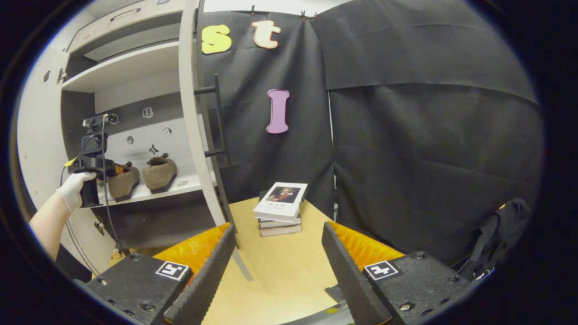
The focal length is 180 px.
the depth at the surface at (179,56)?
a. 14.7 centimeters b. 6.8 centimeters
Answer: a.
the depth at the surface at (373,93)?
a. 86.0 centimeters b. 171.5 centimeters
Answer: a.
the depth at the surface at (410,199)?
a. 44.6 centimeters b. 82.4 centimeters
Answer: b.
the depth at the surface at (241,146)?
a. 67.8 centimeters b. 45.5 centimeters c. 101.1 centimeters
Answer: c.
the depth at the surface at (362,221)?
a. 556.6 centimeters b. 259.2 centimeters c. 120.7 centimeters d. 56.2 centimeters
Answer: c.
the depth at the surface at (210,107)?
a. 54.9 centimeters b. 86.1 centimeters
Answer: b.
